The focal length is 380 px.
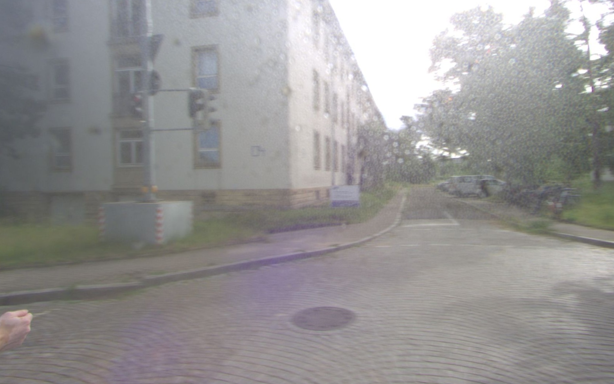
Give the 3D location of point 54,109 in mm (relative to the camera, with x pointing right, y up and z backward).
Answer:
(-13297, 4236, -21204)

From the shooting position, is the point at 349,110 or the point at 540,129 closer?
the point at 540,129

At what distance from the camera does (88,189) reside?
20803mm

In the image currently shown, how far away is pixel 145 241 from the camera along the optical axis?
27.9ft

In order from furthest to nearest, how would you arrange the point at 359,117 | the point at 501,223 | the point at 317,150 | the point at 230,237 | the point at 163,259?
the point at 359,117
the point at 317,150
the point at 501,223
the point at 230,237
the point at 163,259

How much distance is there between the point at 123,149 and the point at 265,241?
1464cm

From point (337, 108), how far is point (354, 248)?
20925 mm

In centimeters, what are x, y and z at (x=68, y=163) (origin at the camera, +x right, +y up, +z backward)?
(-1326, 154, -2237)

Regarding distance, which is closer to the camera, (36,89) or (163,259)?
(163,259)

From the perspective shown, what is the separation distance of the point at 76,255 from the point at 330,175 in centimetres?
1975

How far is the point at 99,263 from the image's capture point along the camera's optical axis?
7500 millimetres

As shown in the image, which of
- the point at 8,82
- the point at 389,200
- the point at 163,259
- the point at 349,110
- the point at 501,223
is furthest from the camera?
the point at 349,110

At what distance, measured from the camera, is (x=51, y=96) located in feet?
62.1

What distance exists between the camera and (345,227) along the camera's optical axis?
1295 cm

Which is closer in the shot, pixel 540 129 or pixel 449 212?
pixel 449 212

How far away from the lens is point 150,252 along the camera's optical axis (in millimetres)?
8196

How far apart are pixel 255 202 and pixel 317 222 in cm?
487

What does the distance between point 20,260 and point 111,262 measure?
157 cm

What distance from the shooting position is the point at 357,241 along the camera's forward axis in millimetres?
10110

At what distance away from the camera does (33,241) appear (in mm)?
8225

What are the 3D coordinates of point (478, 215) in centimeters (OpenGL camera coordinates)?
(743, -98, -1621)

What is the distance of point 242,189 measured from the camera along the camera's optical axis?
18.5m

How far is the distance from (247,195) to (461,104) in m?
15.6
